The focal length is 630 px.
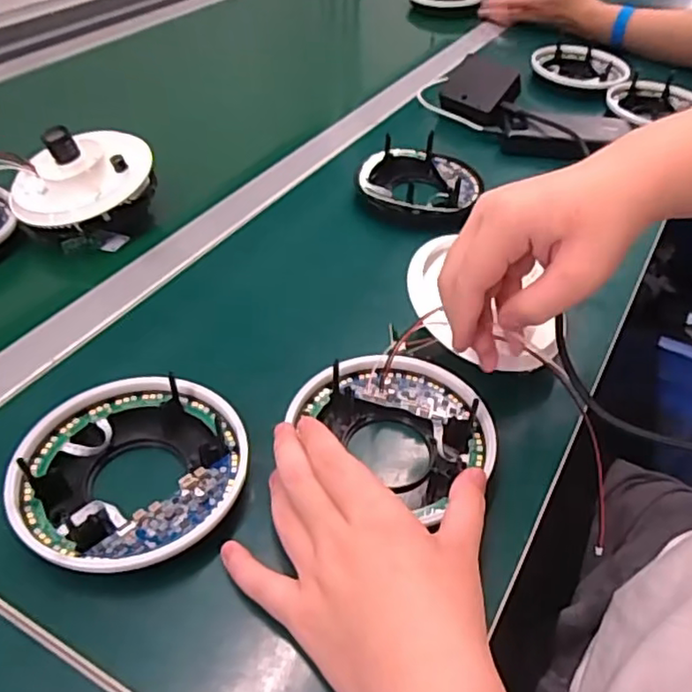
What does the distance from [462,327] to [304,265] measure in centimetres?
23.8

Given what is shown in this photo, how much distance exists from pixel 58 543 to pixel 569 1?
99.8 cm

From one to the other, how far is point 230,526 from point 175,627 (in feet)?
0.194

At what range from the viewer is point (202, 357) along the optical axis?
483mm

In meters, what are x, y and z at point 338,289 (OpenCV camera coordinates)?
(-0.006, -0.050, 0.559)

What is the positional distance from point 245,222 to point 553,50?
1.873 ft

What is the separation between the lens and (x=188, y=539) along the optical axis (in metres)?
0.348

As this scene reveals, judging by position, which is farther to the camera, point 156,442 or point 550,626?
point 550,626

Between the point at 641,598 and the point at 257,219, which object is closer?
the point at 641,598

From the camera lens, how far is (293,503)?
1.130ft

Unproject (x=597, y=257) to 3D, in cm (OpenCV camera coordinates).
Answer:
(13.5, -4.8, 33.2)

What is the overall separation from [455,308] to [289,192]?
1.072 ft

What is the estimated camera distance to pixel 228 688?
31.9 cm

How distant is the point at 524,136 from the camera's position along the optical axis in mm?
706

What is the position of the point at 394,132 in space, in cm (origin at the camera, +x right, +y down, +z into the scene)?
(5.9, -25.3, 75.3)

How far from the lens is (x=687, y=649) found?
0.970 feet

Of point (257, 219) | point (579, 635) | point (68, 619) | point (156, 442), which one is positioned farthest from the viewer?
point (257, 219)

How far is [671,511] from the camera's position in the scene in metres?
0.502

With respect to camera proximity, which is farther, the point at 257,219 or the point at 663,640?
the point at 257,219

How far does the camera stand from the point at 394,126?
758 mm

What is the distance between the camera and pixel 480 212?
1.169 feet

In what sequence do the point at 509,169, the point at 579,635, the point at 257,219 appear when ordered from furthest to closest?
the point at 509,169 > the point at 257,219 > the point at 579,635
